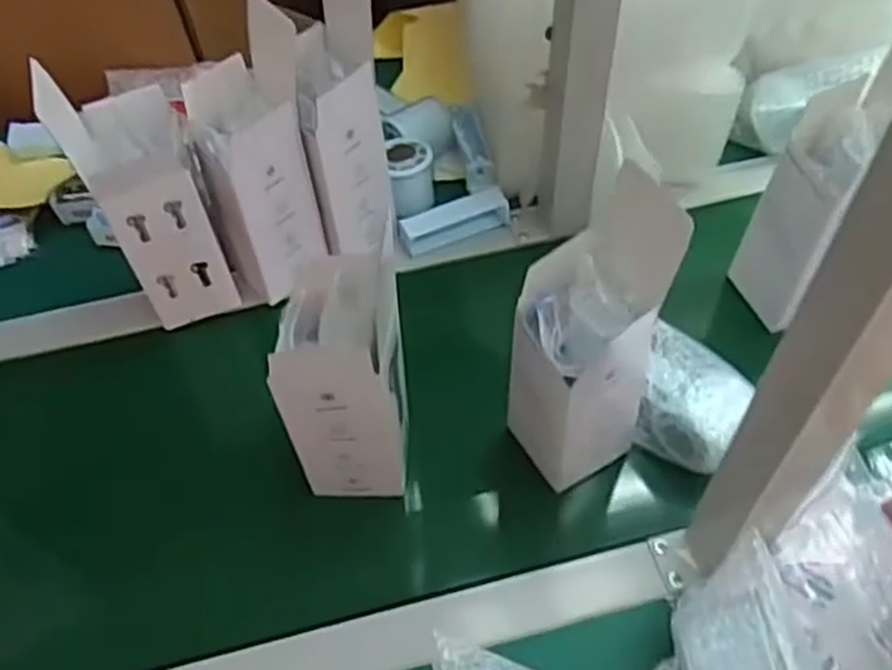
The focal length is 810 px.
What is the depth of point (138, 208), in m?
0.61
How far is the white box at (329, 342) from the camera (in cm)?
56.9
